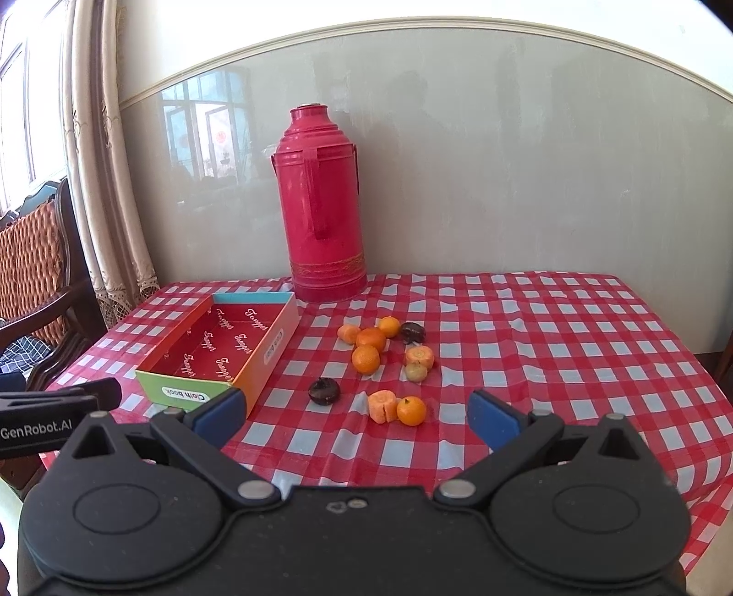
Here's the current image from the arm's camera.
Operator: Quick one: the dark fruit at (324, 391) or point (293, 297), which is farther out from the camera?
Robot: point (293, 297)
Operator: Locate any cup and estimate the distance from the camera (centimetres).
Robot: no cup in this image
